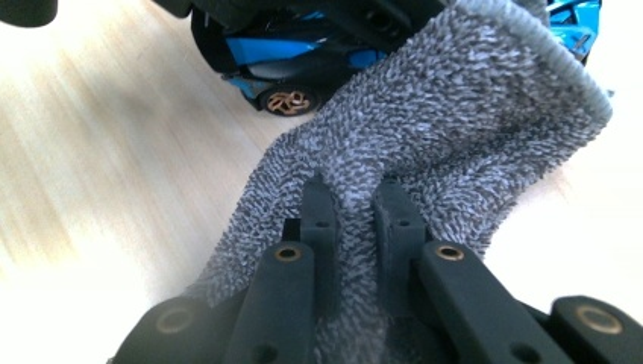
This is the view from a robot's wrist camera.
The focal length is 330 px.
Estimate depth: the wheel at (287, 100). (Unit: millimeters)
Roughly 128 mm
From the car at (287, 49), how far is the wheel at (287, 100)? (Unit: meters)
Roughly 0.020 m
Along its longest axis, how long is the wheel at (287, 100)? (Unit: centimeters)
Roughly 2.3 cm
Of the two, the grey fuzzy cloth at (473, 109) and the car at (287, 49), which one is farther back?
The car
